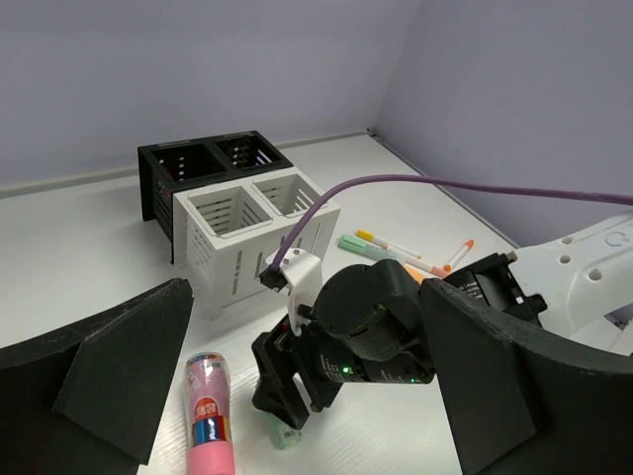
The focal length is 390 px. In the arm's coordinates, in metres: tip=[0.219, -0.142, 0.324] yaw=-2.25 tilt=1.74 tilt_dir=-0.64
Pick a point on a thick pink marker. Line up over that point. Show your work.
Thick pink marker: at (208, 383)
Spot straight below the gripper: below the image
Error right in the image: about -0.045 m
Error up in the image: about 0.101 m
Image right, in the arm's axes = (cos(yaw), sin(yaw)) = (cos(-2.25), sin(-2.25)) = (-0.628, -0.778)
Image up, in the arm's axes = (-sin(yaw), cos(yaw)) = (0.778, -0.628)
Move = error right * image right + error up * image up = -0.045 * (-0.628, -0.778) + 0.101 * (0.778, -0.628) = (0.107, -0.028) m
New position = tip + move = (0.219, -0.142) + (0.107, -0.028) = (0.326, -0.170) m
Distance to move = sqrt(0.107^2 + (-0.028)^2) = 0.111 m
Lined up before the move (within 0.02 m)? 0.111 >= 0.02, so no
